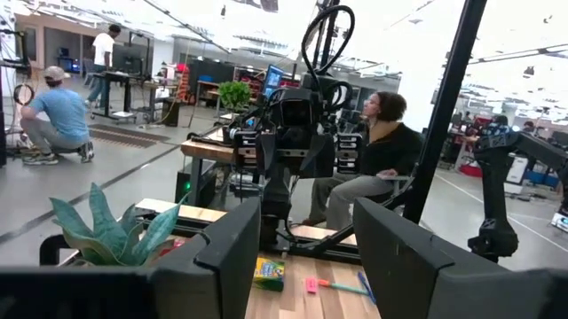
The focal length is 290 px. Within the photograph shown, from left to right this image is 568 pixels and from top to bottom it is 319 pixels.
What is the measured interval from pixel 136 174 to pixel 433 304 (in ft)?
12.558

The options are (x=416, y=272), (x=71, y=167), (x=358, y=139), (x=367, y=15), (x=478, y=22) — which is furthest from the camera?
(x=367, y=15)

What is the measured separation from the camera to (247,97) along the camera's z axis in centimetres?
197.2

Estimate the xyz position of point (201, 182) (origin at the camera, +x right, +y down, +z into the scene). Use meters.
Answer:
(-0.573, 0.137, 1.943)

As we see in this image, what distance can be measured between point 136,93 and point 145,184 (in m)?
2.924

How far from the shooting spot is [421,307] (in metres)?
0.064

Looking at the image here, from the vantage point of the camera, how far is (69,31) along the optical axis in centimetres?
494.0

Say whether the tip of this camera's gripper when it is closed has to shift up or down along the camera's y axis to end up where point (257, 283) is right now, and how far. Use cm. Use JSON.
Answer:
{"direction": "down", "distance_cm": 23.9}

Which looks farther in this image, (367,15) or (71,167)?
(367,15)

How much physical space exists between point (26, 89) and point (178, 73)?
88.63 inches

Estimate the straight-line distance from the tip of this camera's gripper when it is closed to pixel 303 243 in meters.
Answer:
0.705

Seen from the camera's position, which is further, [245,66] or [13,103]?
[245,66]

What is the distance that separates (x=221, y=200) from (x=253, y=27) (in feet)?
11.705

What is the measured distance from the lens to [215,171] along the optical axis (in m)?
2.406

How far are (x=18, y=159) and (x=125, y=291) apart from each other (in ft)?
14.272

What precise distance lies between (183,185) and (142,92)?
3.930 m

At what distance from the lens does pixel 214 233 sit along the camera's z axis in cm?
7.3

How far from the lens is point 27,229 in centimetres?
204.0

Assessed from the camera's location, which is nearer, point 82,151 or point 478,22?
point 478,22

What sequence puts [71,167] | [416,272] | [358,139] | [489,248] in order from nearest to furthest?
[416,272], [358,139], [489,248], [71,167]

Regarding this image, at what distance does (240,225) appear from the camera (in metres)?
0.078

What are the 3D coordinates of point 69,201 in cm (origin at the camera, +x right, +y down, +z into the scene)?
(-191.8, 35.3, 252.3)

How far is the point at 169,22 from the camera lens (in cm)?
504.6

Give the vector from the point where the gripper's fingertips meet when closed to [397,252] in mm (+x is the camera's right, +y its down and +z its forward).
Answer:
(19, 4, -36)

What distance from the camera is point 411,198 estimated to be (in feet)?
2.381

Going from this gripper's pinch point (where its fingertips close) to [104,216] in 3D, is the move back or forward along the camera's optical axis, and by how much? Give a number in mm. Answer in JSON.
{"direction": "forward", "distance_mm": 327}

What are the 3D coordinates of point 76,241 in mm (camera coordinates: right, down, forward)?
(-261, 99, 355)
